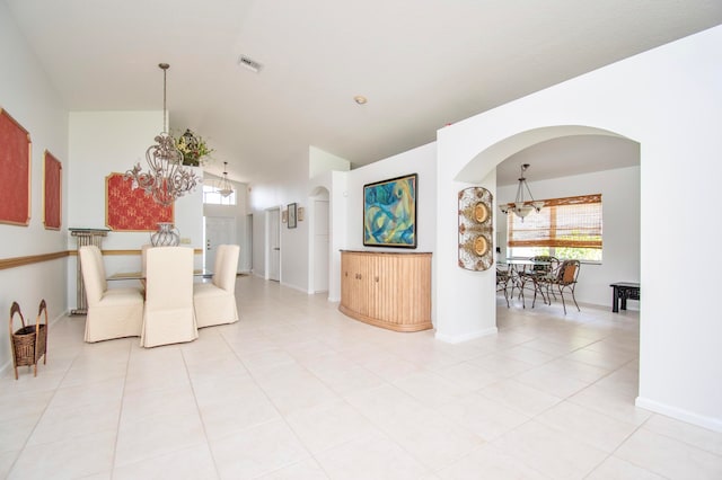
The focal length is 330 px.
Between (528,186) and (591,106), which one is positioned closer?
(591,106)

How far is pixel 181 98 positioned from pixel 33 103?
198 centimetres

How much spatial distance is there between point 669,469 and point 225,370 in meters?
2.87

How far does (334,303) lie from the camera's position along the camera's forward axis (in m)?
5.76

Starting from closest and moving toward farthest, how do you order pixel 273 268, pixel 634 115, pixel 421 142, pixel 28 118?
pixel 634 115, pixel 28 118, pixel 421 142, pixel 273 268

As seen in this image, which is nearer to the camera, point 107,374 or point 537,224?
point 107,374

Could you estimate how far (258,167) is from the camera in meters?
8.53

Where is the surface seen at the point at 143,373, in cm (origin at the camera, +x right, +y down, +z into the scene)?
(-177, 109, 272)

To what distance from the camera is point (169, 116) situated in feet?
19.3

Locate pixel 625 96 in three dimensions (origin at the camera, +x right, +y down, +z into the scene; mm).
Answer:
(1749, -951, 2209)

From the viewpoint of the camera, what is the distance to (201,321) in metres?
4.09

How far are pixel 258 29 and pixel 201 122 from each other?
11.2 feet

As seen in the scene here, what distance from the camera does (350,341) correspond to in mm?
3588

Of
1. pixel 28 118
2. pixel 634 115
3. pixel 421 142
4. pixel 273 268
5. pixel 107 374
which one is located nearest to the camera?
pixel 634 115

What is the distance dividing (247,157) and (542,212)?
6560 mm

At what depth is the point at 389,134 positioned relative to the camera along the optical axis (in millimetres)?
5465

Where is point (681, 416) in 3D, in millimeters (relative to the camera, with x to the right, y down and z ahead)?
(1936, 1065, 2016)

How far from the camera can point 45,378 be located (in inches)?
102

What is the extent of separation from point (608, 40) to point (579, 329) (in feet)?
10.4

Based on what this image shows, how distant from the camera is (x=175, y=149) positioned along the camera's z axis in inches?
158

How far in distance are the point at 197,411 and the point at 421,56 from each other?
3.75 metres

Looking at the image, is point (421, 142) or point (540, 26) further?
point (421, 142)

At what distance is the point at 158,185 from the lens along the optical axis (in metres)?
4.04
